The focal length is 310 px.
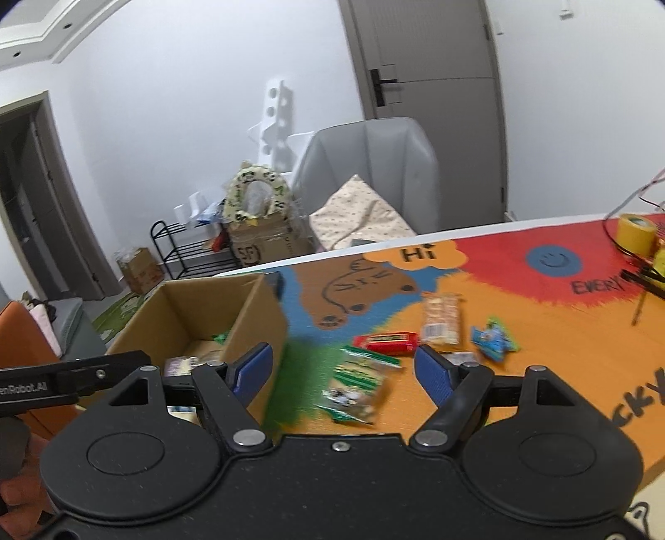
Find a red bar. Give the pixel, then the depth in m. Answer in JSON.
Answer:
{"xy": [386, 342], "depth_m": 0.310}

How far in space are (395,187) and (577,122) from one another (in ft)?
2.65

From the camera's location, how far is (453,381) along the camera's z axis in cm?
9.2

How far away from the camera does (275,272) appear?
0.49 meters

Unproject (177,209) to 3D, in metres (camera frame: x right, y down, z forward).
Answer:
(-1.019, -0.399, 1.709)

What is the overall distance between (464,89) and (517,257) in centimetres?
157.3

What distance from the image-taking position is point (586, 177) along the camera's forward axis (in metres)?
0.88

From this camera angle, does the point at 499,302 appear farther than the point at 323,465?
Yes

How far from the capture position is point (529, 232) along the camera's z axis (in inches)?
18.13

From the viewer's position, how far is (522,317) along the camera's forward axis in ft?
1.03

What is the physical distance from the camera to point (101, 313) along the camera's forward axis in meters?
2.06

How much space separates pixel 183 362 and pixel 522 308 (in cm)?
39.9

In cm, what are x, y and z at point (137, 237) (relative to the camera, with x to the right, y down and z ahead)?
(-168.5, -30.1, 215.4)

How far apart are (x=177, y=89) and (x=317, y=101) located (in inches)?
37.00

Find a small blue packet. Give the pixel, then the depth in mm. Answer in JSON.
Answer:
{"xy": [494, 339], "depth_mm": 268}

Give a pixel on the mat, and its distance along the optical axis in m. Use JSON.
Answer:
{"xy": [540, 332], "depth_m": 0.287}

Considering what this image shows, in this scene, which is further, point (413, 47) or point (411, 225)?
point (413, 47)

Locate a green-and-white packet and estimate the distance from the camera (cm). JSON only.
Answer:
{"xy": [357, 381], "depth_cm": 27.0}

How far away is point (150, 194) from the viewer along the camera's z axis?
6.367ft

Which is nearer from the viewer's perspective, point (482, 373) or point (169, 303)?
point (482, 373)

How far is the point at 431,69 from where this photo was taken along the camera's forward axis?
4.739 ft
